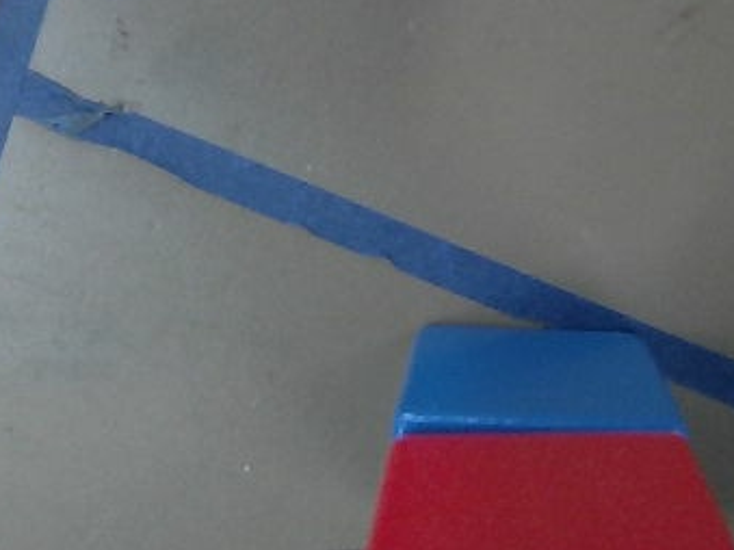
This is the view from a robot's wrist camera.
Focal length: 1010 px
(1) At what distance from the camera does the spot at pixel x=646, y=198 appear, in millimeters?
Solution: Approx. 201 mm.
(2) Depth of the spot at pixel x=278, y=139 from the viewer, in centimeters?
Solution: Approx. 21 cm.
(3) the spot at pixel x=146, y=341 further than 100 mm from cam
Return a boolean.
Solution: True
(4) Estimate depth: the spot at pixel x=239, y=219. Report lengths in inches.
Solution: Approx. 8 in.
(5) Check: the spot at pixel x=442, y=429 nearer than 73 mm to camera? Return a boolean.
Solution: False
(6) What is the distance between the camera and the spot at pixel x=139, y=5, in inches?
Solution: Approx. 8 in.
